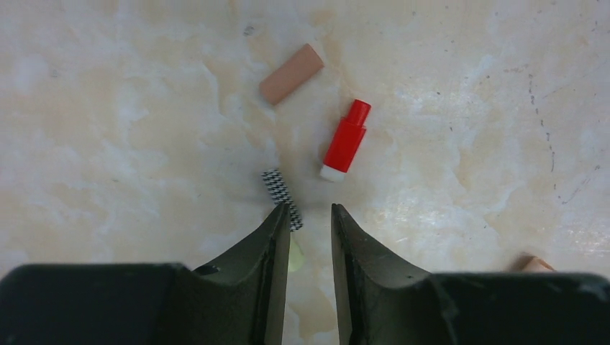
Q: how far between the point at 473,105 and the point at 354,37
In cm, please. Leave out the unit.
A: 6.4
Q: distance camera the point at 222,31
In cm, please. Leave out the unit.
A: 14.7
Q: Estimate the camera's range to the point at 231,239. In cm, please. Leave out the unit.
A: 18.3
